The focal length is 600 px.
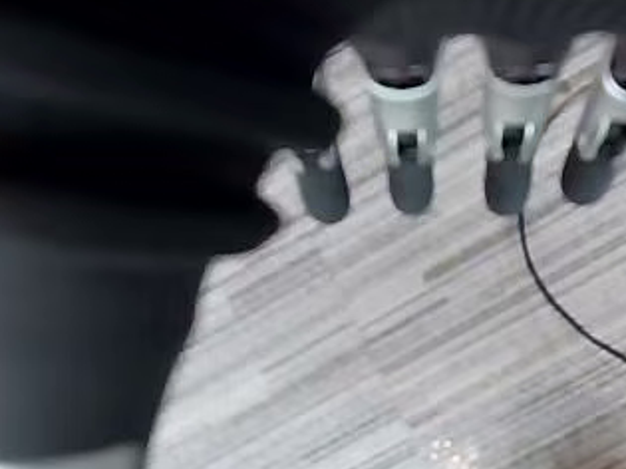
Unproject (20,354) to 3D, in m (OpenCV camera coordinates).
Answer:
(-0.044, 0.019, 0.100)

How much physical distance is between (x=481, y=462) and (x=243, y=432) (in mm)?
260

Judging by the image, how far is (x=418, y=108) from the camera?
17.8cm

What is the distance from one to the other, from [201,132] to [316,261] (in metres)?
0.588

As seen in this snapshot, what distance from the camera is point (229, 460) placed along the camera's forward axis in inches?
25.26

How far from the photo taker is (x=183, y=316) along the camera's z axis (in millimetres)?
114

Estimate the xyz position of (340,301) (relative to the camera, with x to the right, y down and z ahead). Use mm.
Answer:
(30, 72, 654)

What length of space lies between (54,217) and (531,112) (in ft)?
0.387

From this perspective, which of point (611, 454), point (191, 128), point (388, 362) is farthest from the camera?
point (388, 362)

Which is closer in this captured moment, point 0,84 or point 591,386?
point 0,84

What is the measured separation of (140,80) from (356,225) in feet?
1.937

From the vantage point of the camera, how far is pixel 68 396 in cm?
10.6

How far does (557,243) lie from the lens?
571 millimetres

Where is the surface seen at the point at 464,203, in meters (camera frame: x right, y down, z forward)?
(0.159, -0.034, 0.632)

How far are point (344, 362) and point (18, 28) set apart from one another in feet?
1.886

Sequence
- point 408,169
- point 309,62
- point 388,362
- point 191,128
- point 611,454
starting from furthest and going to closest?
point 388,362 → point 611,454 → point 408,169 → point 191,128 → point 309,62

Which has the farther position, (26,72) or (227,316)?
(227,316)

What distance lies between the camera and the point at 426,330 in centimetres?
60.6

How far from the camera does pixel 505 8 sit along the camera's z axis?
70mm

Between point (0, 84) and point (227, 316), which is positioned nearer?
point (0, 84)

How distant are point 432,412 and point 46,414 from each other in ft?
1.709

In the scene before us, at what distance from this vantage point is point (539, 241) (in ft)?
1.897

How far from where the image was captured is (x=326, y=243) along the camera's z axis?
0.681 metres
